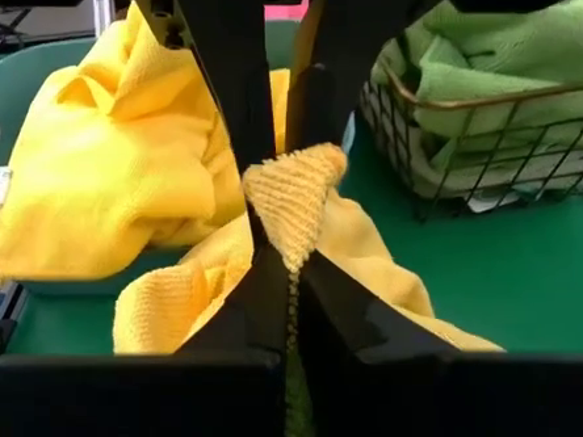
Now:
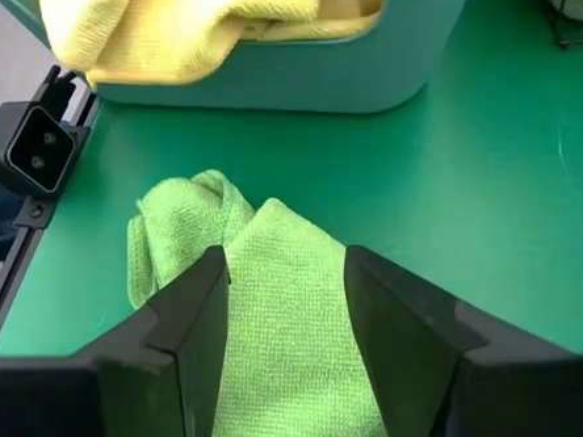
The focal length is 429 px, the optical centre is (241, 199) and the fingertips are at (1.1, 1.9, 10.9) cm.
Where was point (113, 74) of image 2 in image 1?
[39, 272]
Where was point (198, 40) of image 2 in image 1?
[111, 240]
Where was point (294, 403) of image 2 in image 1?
out of view
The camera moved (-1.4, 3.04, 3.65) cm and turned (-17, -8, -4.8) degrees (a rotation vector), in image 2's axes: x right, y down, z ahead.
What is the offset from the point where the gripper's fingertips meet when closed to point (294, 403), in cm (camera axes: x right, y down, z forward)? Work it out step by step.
In image 1: out of view, so can't triangulate
Depth by eye ≈ 18.5 cm
Right of the camera = (x − centre x) × depth ÷ focal length = (294 − 241) × 18.5 ÷ 429 = 2.3 cm
Down from the camera = (y − centre y) × depth ÷ focal length = (403 − 199) × 18.5 ÷ 429 = 8.8 cm
Offset = (right, down, depth) − fingertips = (2.3, 8.8, 18.5) − (1.1, 1.9, 10.9) = (1.2, 6.9, 7.6) cm
Is that point where the fingertips would close? no
